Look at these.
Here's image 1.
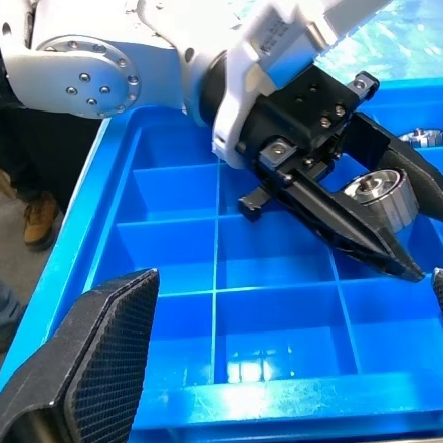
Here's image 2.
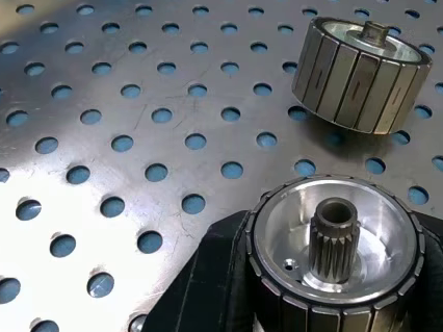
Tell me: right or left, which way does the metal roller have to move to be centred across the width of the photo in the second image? left
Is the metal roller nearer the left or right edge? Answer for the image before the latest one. right
